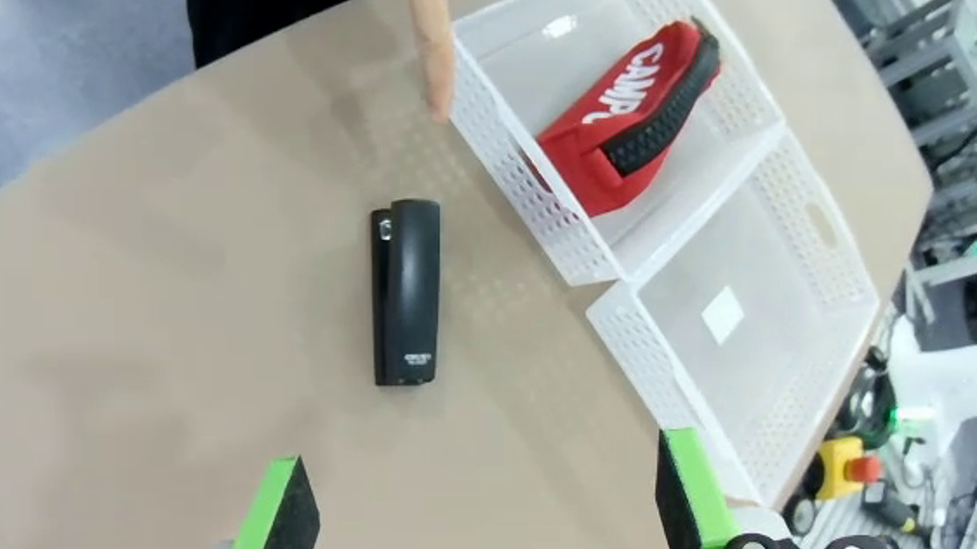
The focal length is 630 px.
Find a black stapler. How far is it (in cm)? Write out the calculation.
Position in the image: (407, 228)
Edges: (405, 200), (405, 384)
Size in pixels = 384 - 200 = 184 px
True size ~ 11.2 cm
Distance = focal length * true size / size in pixels = 630 * 11.2 / 184 = 38.3 cm
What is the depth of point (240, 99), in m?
0.413
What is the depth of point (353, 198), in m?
0.427
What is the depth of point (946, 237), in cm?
208.2
